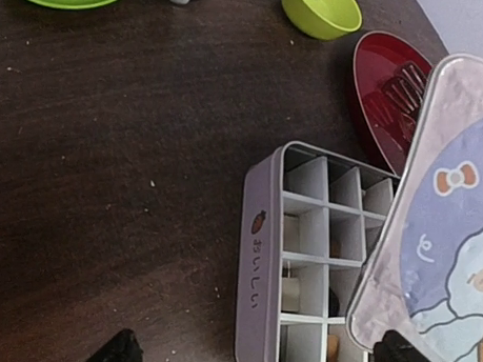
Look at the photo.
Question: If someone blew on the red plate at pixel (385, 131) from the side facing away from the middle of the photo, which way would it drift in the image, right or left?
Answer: left

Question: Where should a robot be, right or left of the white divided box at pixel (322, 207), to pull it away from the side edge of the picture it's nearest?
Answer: left

